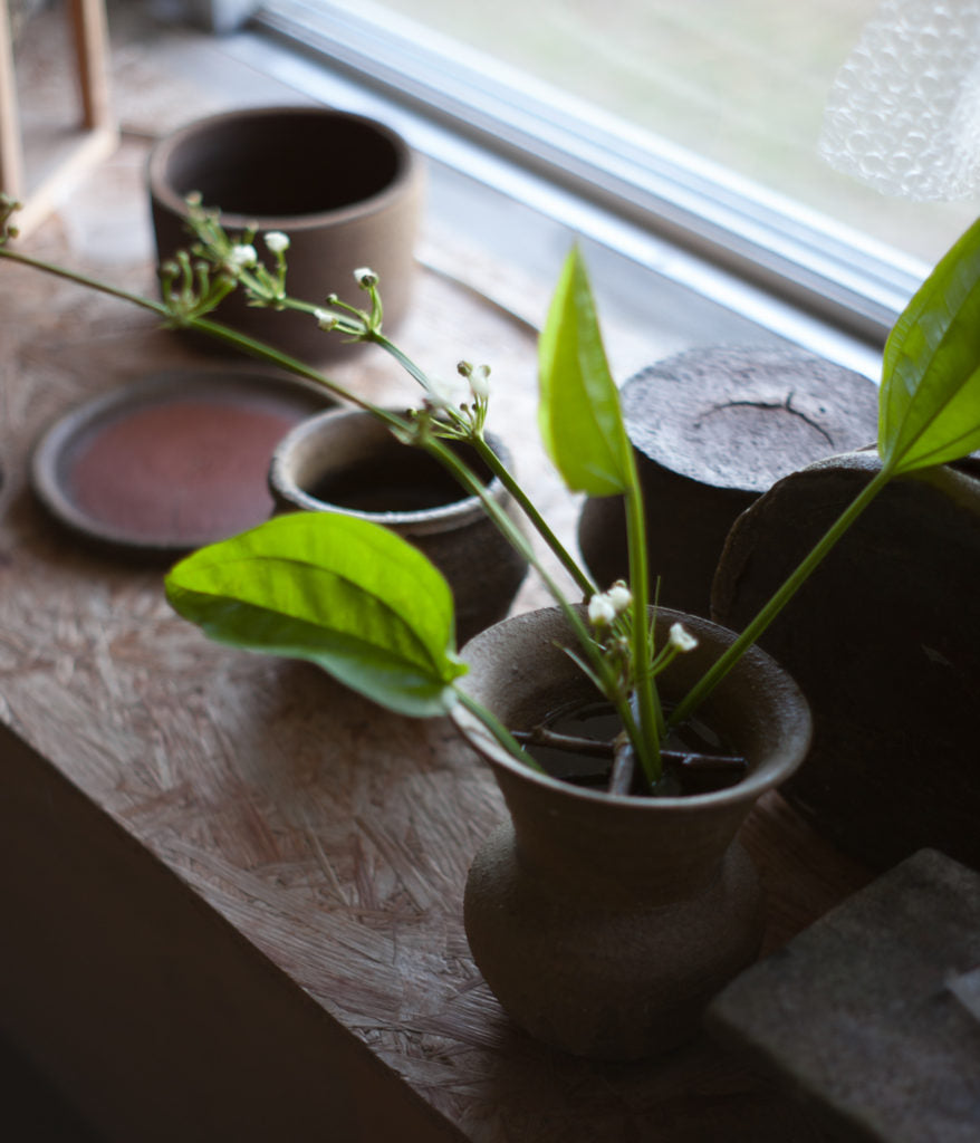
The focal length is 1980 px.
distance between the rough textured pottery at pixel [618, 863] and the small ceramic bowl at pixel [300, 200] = 22 inches.
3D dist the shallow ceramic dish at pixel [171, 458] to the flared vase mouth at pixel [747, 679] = 15 inches.
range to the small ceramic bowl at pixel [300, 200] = 41 inches.
